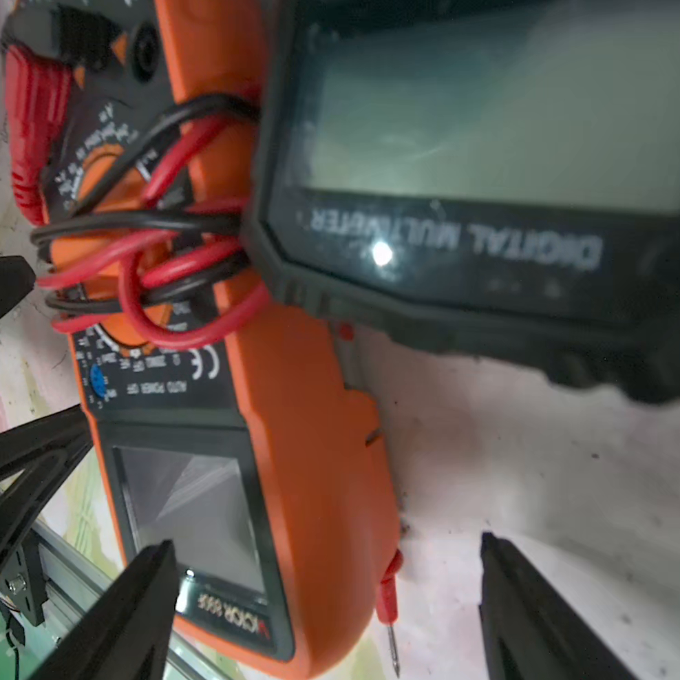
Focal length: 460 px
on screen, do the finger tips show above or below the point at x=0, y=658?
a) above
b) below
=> a
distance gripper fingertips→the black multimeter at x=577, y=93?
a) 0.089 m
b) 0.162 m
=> a
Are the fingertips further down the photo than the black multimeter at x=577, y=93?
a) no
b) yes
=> b
